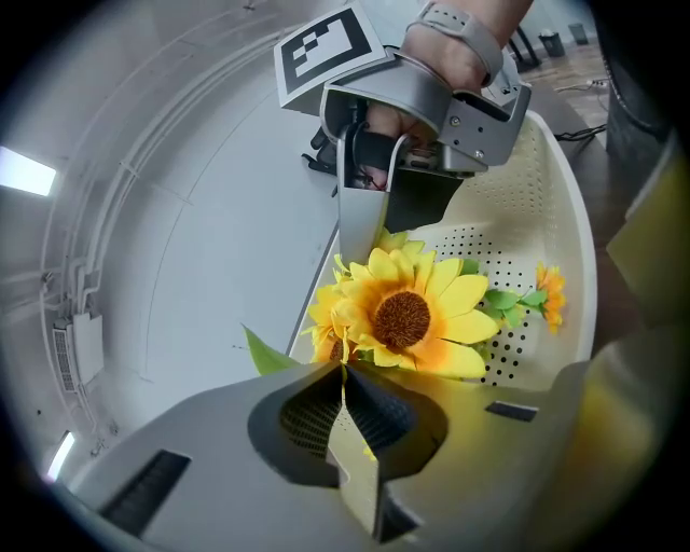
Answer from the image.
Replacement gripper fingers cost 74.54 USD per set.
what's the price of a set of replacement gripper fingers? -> 74.54 USD
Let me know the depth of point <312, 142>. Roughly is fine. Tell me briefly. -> Point <312, 142> lies at roughly 1.5 m from the camera.
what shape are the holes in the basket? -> The holes are round.
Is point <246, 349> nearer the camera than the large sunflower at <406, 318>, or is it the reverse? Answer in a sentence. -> In the comparison between point <246, 349> and the large sunflower at <406, 318>, the closer to the camera is the large sunflower at <406, 318>.
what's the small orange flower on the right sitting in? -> the cream perforated basket
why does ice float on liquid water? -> Ice is less dense than liquid water because water expands when it freezes.
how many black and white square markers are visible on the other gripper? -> There is one marker visible.
